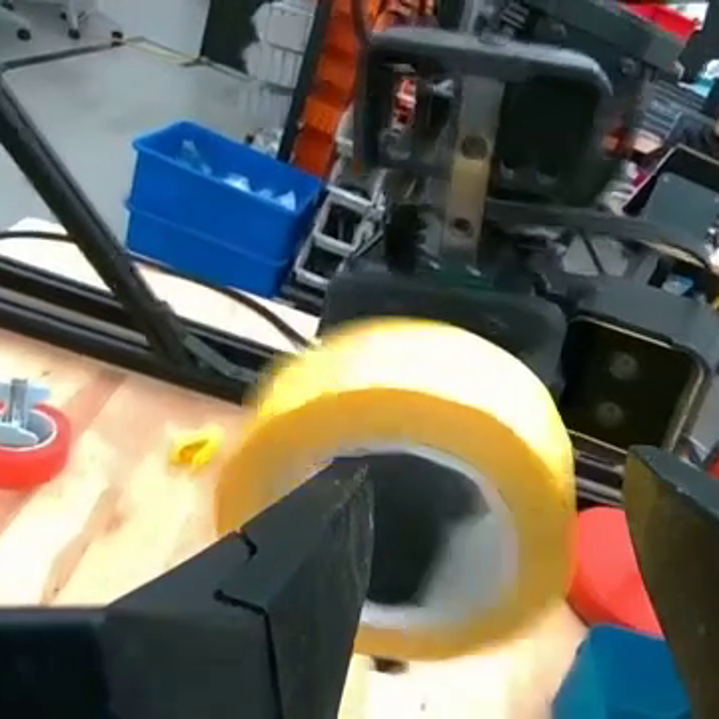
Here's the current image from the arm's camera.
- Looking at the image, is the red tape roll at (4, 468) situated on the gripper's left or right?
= left
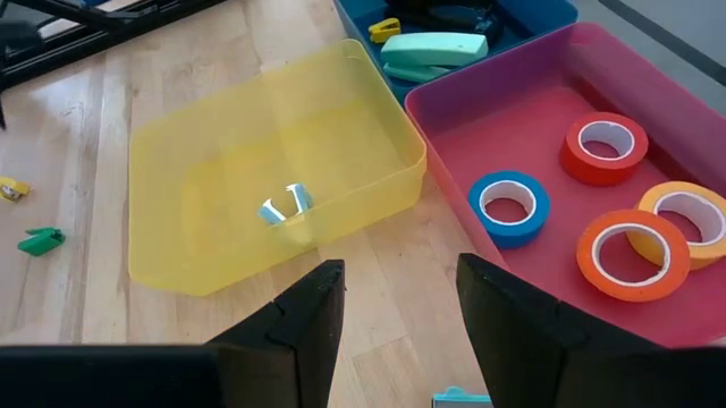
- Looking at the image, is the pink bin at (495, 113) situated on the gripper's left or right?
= right
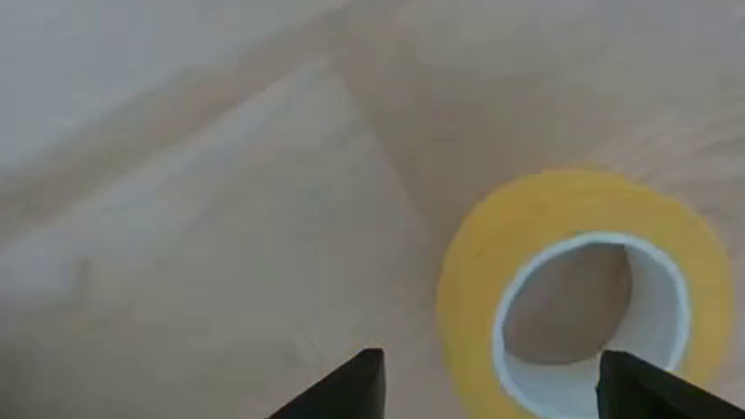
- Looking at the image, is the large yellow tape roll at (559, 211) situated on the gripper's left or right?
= right
